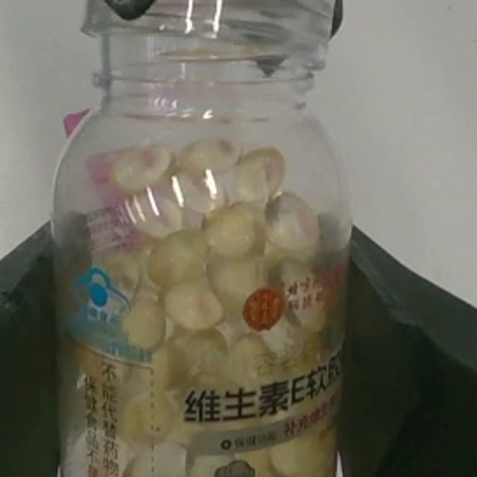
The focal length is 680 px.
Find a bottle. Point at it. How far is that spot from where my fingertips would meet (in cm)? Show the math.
Where the fingertips would meet: at (202, 229), depth ~ 14.9 cm
Bottle: at (200, 222), depth ~ 9.9 cm
Forward = object depth - fingertip depth = 9.9 - 14.9 = -5.0 cm
Right of the fingertips ~ 0.0 cm
Down from the fingertips ~ -0.7 cm
Total distance = sqrt(forward**2 + right**2 + down**2) = sqrt((-5.0)**2 + 0.0**2 + (-0.7)**2) = 5.0 cm
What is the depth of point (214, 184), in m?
0.10
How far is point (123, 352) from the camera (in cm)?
10.1
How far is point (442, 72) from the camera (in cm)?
45.1
